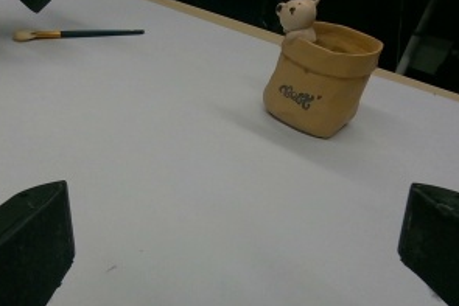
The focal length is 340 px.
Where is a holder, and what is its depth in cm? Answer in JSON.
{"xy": [319, 78], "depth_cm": 26.5}
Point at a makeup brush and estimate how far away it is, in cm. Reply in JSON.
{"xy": [78, 33], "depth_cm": 44.1}
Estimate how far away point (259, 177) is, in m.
0.252
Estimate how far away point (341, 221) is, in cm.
22.5
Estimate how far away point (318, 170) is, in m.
0.265
